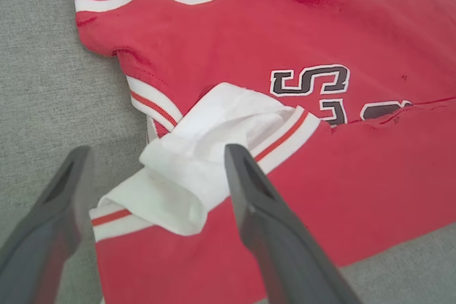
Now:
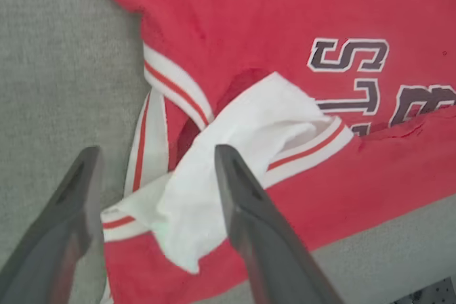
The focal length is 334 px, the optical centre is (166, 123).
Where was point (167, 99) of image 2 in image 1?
moved
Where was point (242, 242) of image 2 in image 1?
on the gripper
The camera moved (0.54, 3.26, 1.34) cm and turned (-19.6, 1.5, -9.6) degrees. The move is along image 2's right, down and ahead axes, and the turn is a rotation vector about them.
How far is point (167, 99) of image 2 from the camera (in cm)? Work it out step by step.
Same point in image 1: it moved, so can't triangulate
Depth ≈ 17.1 cm
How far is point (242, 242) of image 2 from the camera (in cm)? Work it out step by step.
Same point in image 1: it moves with the camera, so can't triangulate
Depth ≈ 8.1 cm
